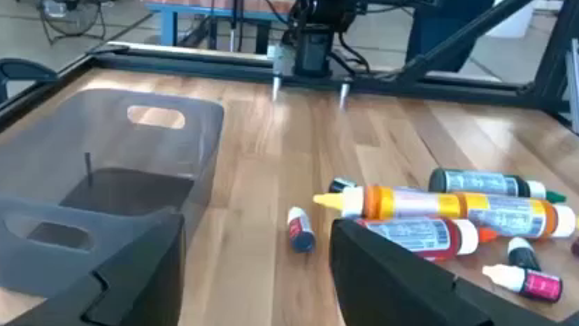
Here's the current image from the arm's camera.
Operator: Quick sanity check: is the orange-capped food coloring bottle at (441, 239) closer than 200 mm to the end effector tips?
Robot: no
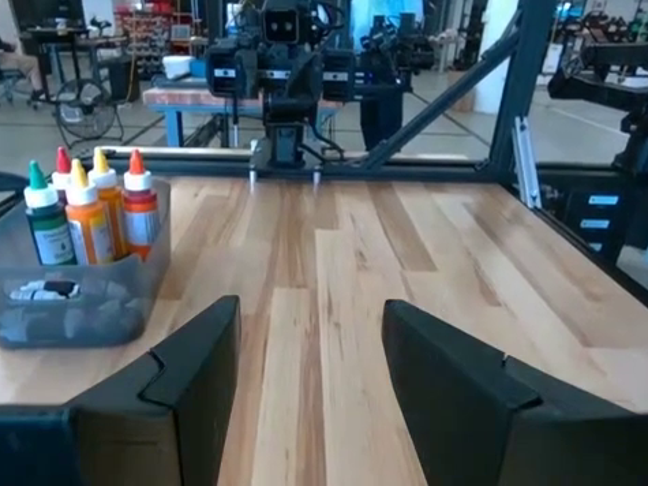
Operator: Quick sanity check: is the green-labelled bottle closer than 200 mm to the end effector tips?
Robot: no
